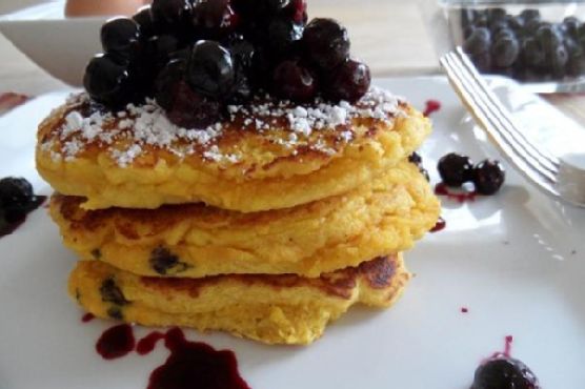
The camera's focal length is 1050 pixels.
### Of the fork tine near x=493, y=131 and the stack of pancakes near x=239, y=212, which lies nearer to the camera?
the stack of pancakes

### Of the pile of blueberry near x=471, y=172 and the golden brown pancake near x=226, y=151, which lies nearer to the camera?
the golden brown pancake

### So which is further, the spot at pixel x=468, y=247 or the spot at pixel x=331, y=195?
the spot at pixel x=468, y=247

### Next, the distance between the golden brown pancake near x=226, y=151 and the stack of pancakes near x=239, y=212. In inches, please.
approximately 0.6 inches

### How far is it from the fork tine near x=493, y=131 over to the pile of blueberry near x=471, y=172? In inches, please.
approximately 0.9 inches

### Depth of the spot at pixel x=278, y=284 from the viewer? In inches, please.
approximately 9.6 inches

